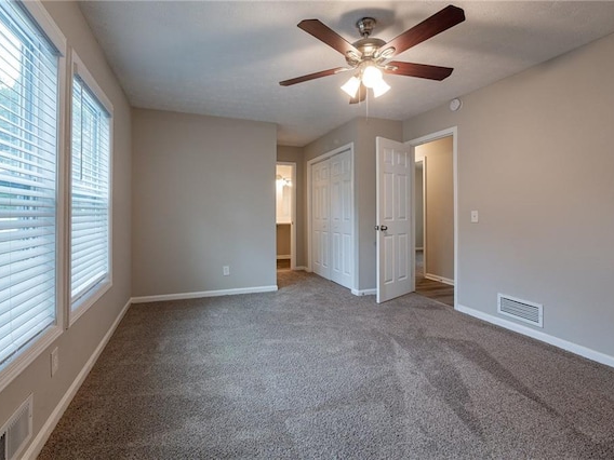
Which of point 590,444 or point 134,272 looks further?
point 134,272

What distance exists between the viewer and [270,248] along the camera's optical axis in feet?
13.9

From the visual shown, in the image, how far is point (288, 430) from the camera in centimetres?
152

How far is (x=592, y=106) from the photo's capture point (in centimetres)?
237

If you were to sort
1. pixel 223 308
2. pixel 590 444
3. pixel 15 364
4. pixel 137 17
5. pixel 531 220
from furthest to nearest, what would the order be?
pixel 223 308, pixel 531 220, pixel 137 17, pixel 590 444, pixel 15 364

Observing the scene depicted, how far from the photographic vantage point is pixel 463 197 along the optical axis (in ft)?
11.2

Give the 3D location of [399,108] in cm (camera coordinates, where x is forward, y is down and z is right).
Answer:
(381, -149, 113)

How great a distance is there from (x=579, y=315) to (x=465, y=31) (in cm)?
233

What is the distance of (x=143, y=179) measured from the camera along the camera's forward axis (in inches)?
145

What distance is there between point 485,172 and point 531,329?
154 cm

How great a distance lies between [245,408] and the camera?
1.68 meters

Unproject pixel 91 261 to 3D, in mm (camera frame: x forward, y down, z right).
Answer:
(2210, 235, -1594)

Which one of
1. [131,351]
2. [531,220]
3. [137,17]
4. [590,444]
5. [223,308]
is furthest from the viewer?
[223,308]

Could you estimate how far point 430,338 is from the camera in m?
2.69

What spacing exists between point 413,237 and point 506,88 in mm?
1953

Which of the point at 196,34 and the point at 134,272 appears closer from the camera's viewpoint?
the point at 196,34

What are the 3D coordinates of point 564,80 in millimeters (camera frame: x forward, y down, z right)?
(2537, -1205, 2070)

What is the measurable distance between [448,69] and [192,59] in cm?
198

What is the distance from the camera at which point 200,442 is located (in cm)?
142

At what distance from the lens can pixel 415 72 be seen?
2242 millimetres

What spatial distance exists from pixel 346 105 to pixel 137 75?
222 cm

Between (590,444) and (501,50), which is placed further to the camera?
(501,50)

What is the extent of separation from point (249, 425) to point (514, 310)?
265cm
